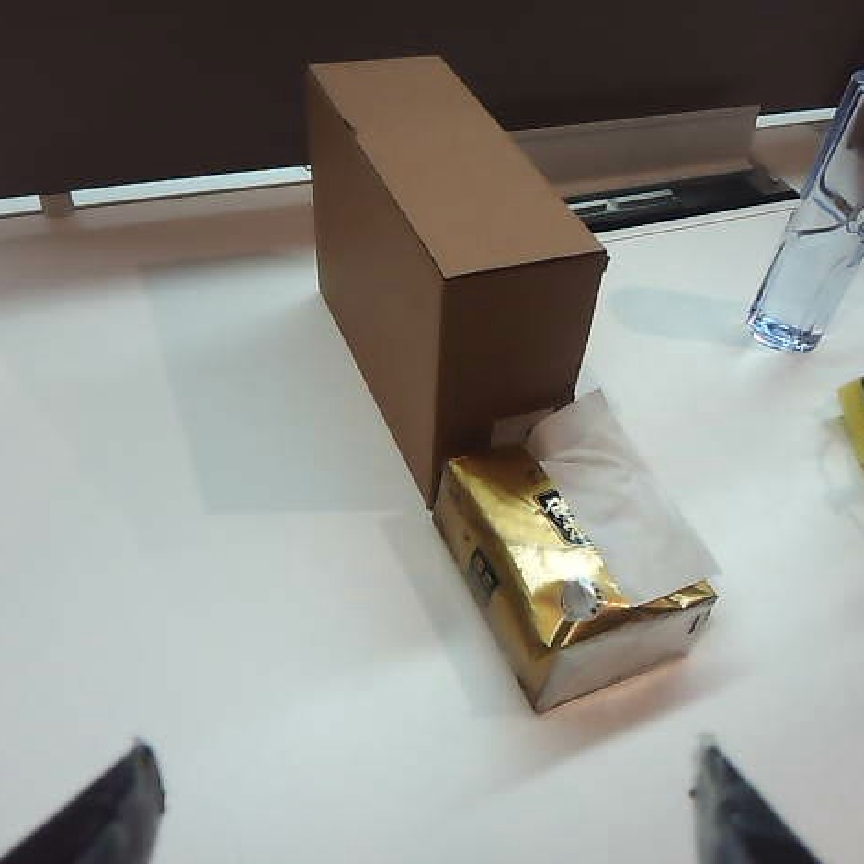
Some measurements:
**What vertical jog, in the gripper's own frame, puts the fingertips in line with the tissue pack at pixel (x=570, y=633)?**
Down 7.6 inches.

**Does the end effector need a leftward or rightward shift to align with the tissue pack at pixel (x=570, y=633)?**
Right.

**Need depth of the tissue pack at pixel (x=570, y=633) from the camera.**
15.7 inches.

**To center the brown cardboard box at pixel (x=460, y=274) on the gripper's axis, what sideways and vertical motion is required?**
Left 0.6 inches, then down 1.6 inches.

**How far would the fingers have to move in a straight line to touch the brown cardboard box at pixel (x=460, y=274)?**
12.6 inches.

